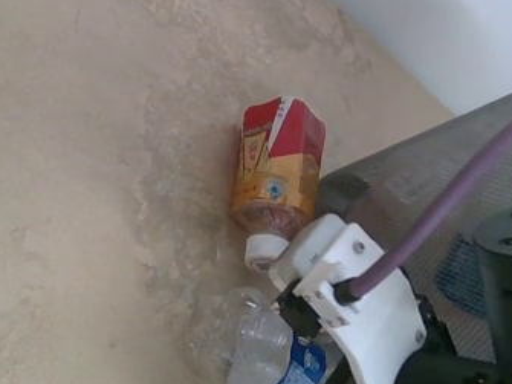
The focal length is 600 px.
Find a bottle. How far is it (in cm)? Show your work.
Position in the image: (283, 136)
Edge pixels: (265, 271), (288, 96)
Size in pixels = √((288 − 265)² + (271 − 96)²) = 177 px
True size ≈ 13.0 cm
Distance from the camera = focal length × true size / size in pixels = 600 × 13.0 / 177 = 44.1 cm
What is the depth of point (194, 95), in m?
0.458
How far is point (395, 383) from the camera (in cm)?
26.3
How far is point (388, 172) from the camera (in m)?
0.459
